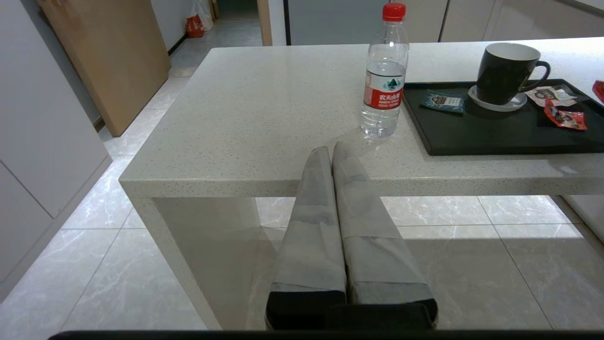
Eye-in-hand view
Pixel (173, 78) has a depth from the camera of 304.5 centimetres.
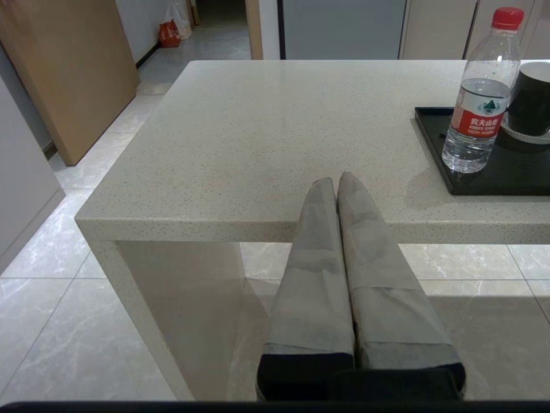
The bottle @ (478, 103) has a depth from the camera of 45.9 centimetres.
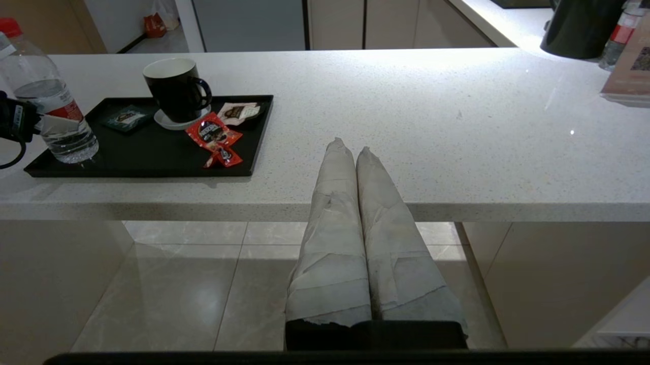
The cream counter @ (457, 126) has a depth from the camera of 58.8 centimetres.
